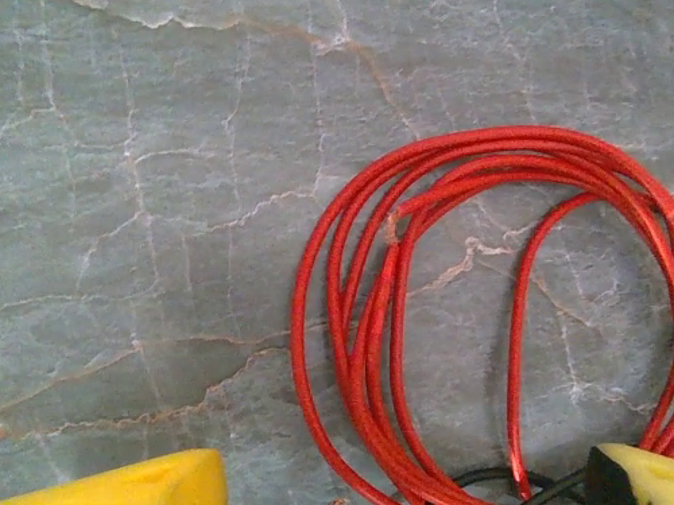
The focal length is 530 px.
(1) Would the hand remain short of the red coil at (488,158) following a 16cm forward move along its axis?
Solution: No.
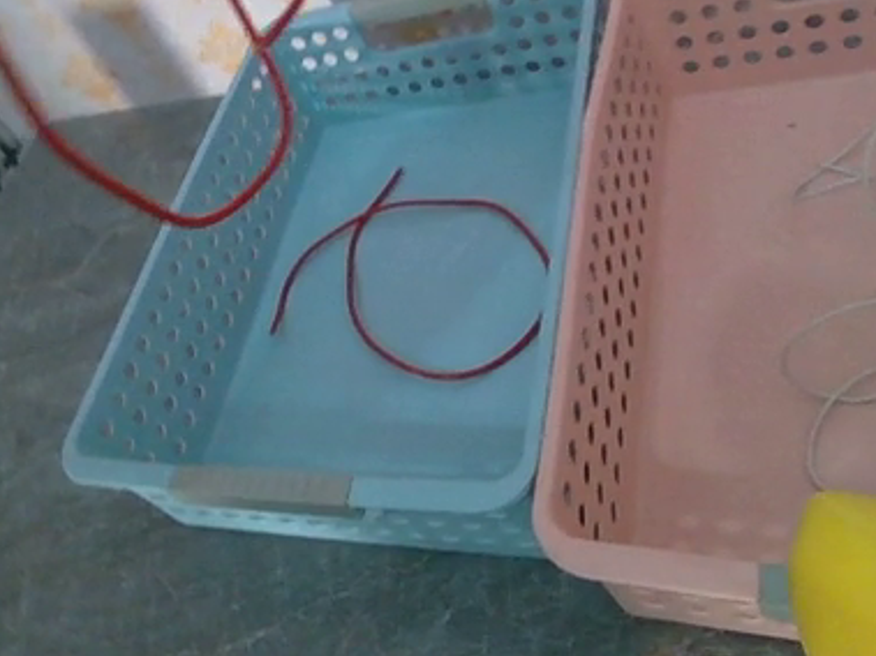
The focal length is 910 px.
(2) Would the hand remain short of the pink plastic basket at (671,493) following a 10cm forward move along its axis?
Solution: Yes.
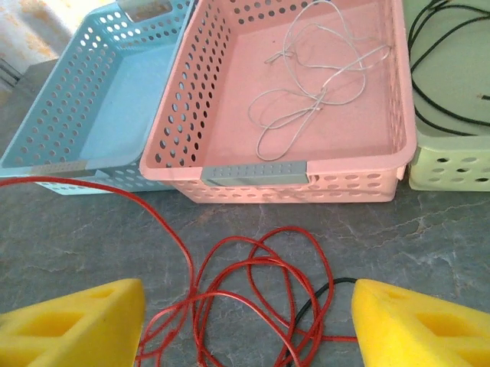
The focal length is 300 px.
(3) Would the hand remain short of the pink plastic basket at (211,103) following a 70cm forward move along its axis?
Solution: No.
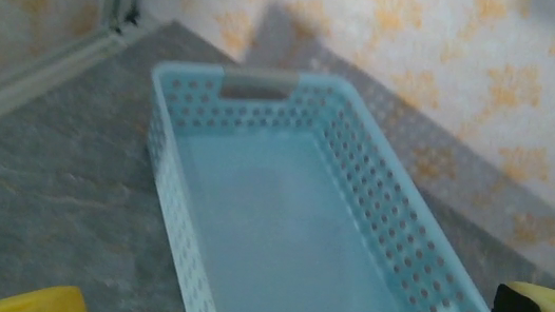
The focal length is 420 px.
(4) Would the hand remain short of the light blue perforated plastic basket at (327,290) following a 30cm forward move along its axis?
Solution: No.
